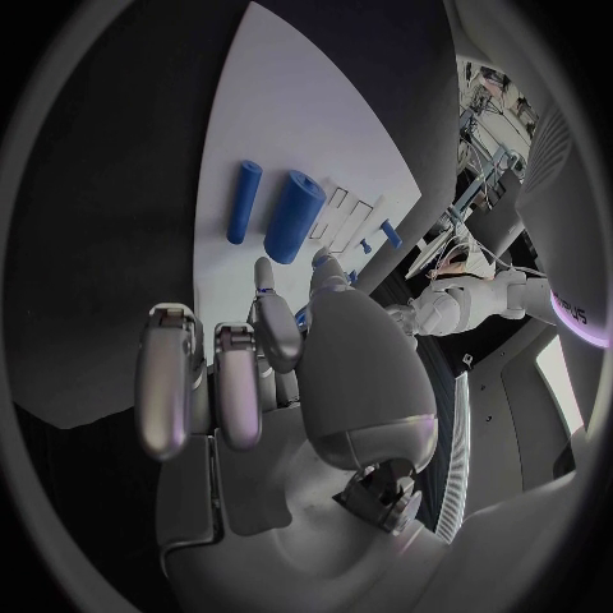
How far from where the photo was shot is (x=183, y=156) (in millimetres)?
73

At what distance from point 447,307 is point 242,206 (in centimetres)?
45.0

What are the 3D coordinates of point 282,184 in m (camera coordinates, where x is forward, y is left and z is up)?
(0.129, 0.016, 0.081)

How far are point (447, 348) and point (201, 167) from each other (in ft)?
10.928

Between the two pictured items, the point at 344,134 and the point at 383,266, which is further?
the point at 383,266

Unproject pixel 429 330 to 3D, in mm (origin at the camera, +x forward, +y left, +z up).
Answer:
(358, -319, -48)

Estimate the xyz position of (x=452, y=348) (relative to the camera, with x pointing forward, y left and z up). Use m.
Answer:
(2.161, -2.493, -0.556)

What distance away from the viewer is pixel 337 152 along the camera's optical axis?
13.0 cm

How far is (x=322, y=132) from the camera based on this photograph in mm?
108

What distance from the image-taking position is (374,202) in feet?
0.731

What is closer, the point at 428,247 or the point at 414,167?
the point at 414,167

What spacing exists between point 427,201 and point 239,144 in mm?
469

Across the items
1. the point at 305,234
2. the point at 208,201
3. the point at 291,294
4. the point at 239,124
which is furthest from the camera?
the point at 291,294

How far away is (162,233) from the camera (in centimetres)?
9.7

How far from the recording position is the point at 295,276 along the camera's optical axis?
255mm

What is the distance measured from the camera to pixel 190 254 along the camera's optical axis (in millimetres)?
127

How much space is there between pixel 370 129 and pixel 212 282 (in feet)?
0.662

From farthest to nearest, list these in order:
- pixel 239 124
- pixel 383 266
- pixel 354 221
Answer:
pixel 383 266, pixel 354 221, pixel 239 124

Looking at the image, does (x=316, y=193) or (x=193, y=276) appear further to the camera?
(x=193, y=276)

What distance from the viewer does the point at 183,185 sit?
86 millimetres

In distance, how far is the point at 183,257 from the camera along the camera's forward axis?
0.123 metres

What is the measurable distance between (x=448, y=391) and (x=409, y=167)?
2.812 meters

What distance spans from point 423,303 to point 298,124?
44.0cm
